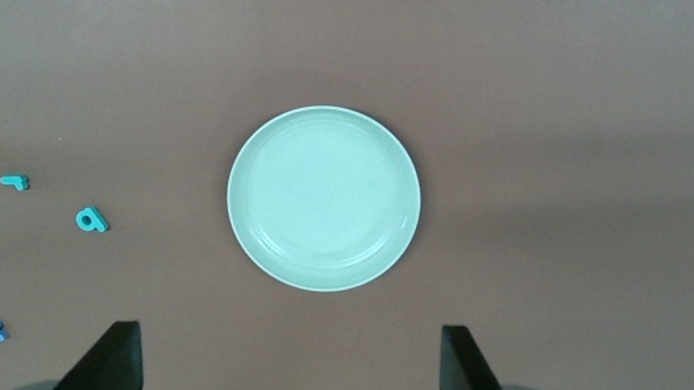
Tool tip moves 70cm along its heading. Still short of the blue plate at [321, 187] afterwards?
no

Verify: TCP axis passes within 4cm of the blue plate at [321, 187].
yes

